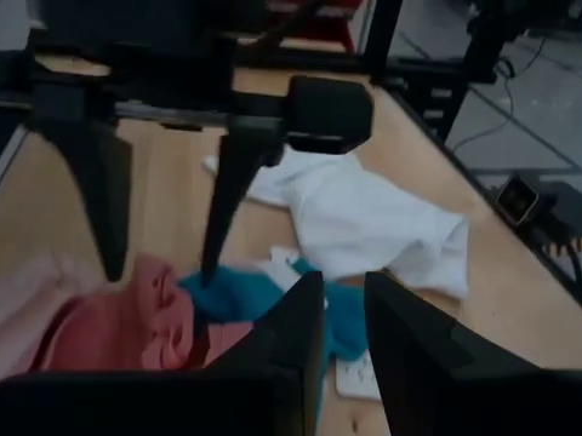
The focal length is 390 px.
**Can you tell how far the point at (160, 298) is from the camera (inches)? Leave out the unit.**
8.9

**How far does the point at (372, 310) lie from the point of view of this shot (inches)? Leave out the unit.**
3.7

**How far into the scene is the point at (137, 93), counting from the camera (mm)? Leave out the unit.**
178

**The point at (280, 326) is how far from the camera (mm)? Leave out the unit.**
72

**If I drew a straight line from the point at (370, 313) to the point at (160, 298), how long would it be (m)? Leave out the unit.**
0.163

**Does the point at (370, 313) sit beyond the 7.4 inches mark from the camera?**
no

